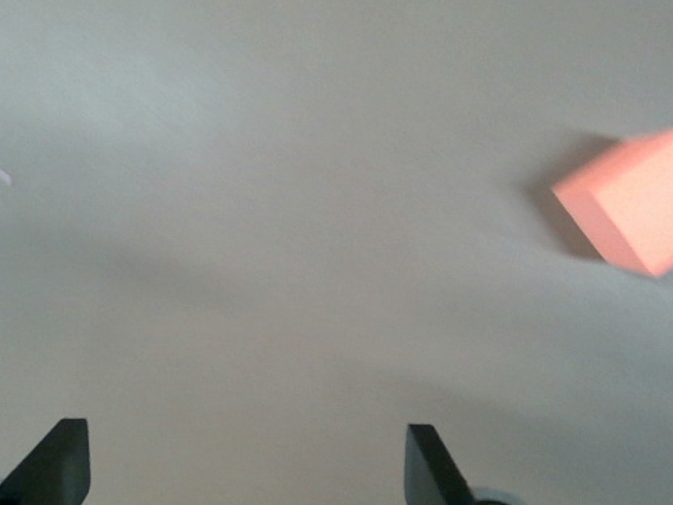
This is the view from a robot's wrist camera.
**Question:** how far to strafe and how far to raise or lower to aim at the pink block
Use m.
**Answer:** 0.220 m to the right and 0.076 m up.

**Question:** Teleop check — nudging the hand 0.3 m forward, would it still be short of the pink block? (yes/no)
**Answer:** No.

